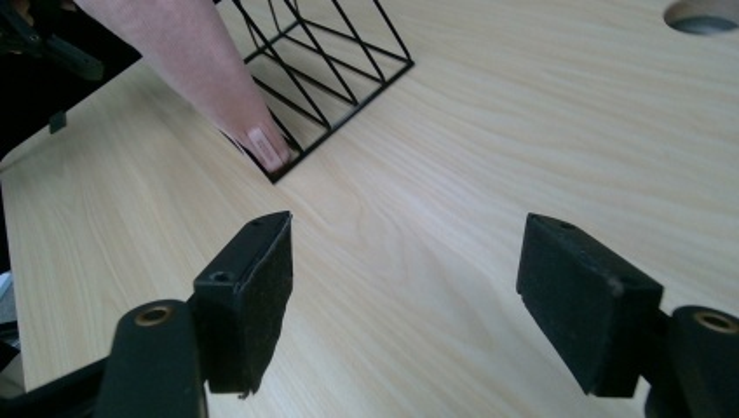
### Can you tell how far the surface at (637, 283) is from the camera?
roughly 6.5 centimetres

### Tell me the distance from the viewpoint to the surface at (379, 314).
roughly 21.5 centimetres

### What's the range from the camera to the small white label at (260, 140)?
roughly 27.9 centimetres

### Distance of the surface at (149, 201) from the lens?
roughly 33.9 centimetres

